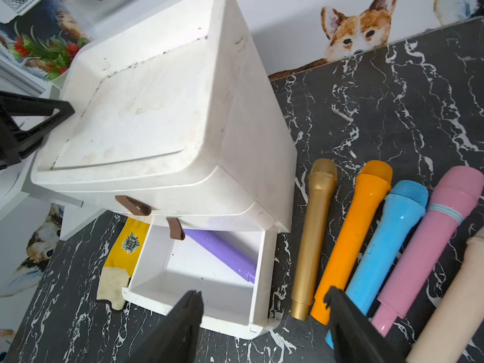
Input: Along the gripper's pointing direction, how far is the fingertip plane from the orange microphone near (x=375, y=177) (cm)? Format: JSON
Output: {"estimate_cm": 21.1}
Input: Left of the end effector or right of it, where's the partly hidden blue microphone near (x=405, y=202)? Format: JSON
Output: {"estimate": "right"}
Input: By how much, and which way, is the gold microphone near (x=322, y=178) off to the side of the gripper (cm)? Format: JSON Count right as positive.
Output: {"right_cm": 8.7}
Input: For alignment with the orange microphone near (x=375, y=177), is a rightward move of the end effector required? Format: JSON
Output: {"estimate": true}
